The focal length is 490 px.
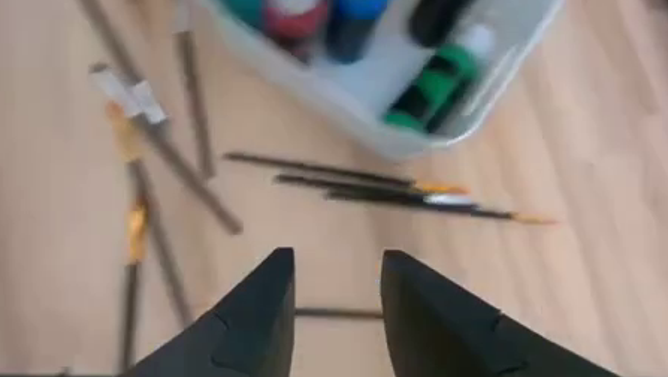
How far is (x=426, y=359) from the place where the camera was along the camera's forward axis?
0.08 meters

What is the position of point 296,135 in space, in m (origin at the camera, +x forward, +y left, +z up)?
(0.339, 0.027, 0.036)

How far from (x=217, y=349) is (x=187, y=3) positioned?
0.33m

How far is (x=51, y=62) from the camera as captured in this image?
324 mm

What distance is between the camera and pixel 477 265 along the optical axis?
1.117ft

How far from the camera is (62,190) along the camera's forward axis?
0.31 m

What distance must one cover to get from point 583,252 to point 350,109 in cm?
19.9

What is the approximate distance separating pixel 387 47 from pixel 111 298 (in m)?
0.26

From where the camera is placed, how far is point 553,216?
14.00 inches

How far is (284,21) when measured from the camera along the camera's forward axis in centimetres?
28.0

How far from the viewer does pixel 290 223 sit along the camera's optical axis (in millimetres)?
327

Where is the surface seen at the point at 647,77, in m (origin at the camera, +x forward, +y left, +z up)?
(0.388, -0.236, 0.083)

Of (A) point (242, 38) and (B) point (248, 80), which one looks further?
(B) point (248, 80)

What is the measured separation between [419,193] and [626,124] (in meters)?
0.17

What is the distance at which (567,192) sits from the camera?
36.0 centimetres

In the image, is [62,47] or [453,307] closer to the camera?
[453,307]

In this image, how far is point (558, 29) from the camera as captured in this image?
0.39 meters

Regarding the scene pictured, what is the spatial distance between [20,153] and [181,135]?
0.11 meters

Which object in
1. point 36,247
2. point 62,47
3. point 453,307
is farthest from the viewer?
point 62,47

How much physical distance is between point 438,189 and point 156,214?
194mm

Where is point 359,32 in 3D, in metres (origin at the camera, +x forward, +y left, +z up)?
(0.307, -0.015, 0.096)

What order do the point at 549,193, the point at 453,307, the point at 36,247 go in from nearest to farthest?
1. the point at 453,307
2. the point at 36,247
3. the point at 549,193

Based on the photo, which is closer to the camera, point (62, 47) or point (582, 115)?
point (62, 47)
